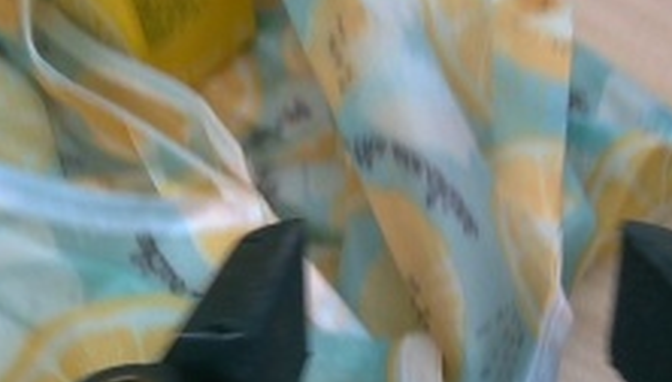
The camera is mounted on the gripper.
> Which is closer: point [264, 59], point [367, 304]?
point [367, 304]
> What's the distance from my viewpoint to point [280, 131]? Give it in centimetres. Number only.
18.7
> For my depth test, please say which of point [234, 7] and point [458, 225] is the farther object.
point [234, 7]
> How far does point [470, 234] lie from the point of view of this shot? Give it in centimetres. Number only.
13.3
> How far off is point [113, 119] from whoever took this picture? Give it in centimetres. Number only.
17.4
